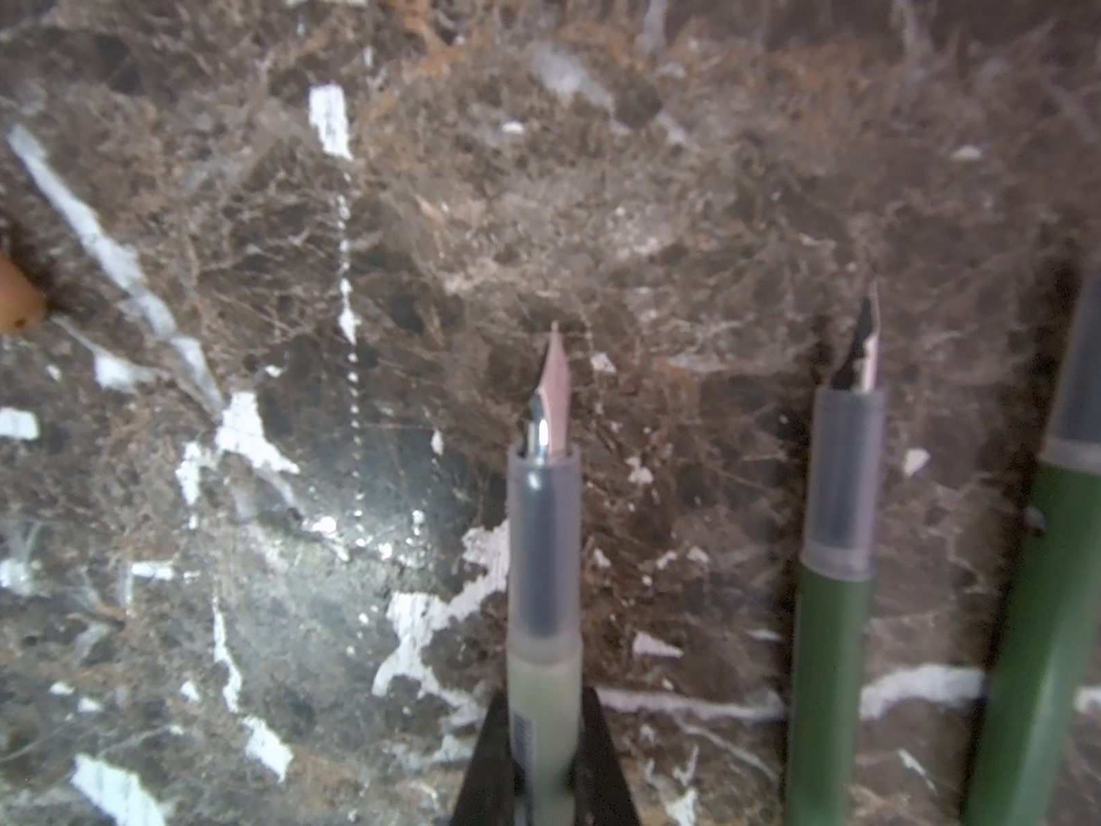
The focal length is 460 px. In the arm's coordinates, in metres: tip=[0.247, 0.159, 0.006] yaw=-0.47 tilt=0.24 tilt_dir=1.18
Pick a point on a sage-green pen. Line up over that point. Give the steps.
Sage-green pen: at (842, 462)
Going straight down, the gripper lands at: (539, 678)
Error right in the picture ≈ 0.052 m
Error up in the picture ≈ 0.046 m
Picture right, in the arm's axes = (cos(yaw), sin(yaw)) = (cos(-0.47), sin(-0.47)) = (0.892, -0.453)
Picture up, in the arm's axes = (-sin(yaw), cos(yaw)) = (0.453, 0.892)
Move = error right × picture right + error up × picture up = 0.052 × (0.892, -0.453) + 0.046 × (0.453, 0.892) = (0.067, 0.017) m
Target = tip + move = (0.247, 0.159) + (0.067, 0.017) = (0.314, 0.176) m
Distance to move = √(0.067² + 0.017²) = 0.069 m
Lined up to begin with (within 0.02 m)? 0.069 ≥ 0.02, so no
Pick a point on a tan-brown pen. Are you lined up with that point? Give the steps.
Tan-brown pen: at (3, 311)
Going straight down, the gripper lands at: (539, 678)
Error right in the picture ≈ -0.094 m
Error up in the picture ≈ 0.069 m
Picture right, in the arm's axes = (cos(yaw), sin(yaw)) = (cos(-0.47), sin(-0.47)) = (0.892, -0.453)
Picture up, in the arm's axes = (-sin(yaw), cos(yaw)) = (0.453, 0.892)
Move = error right × picture right + error up × picture up = -0.094 × (0.892, -0.453) + 0.069 × (0.453, 0.892) = (-0.053, 0.104) m
Target = tip + move = (0.247, 0.159) + (-0.053, 0.104) = (0.194, 0.263) m
Distance to move = √((-0.053)² + 0.104²) = 0.117 m
Lined up (within 0.02 m)? 0.117 ≥ 0.02, so no
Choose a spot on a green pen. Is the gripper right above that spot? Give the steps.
Green pen: at (1081, 497)
Going straight down, the gripper lands at: (539, 678)
Error right in the picture ≈ 0.094 m
Error up in the picture ≈ 0.041 m
Picture right, in the arm's axes = (cos(yaw), sin(yaw)) = (cos(-0.47), sin(-0.47)) = (0.892, -0.453)
Picture up, in the arm's axes = (-sin(yaw), cos(yaw)) = (0.453, 0.892)
Move = error right × picture right + error up × picture up = 0.094 × (0.892, -0.453) + 0.041 × (0.453, 0.892) = (0.102, -0.006) m
Target = tip + move = (0.247, 0.159) + (0.102, -0.006) = (0.349, 0.153) m
Distance to move = √(0.102² + (-0.006)²) = 0.102 m
Lined up (within 0.02 m)? 0.102 ≥ 0.02, so no
